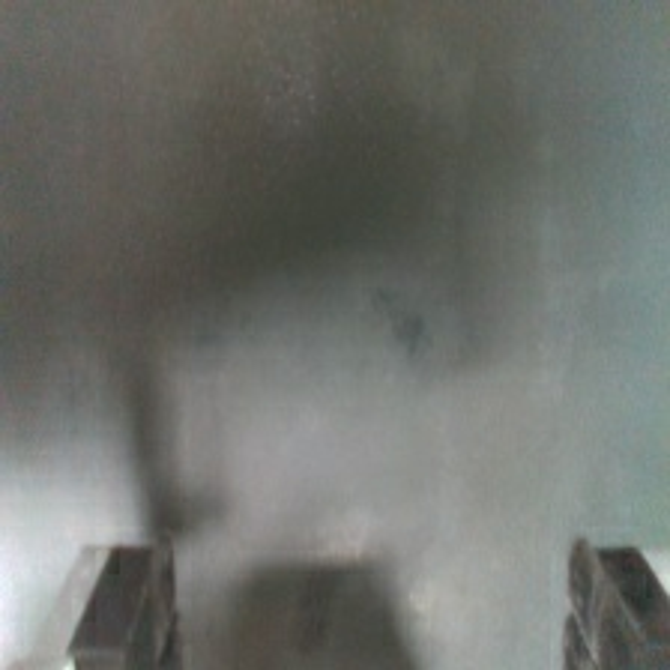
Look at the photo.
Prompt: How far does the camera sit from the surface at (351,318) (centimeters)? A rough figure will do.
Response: 10

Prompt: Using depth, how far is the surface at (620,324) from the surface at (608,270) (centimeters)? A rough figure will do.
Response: 1

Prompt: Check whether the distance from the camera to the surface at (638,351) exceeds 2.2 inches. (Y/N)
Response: Y

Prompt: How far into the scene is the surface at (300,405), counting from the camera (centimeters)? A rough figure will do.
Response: 10

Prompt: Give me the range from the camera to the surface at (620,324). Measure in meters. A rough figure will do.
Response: 0.12

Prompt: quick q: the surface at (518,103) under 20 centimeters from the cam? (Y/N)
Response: Y

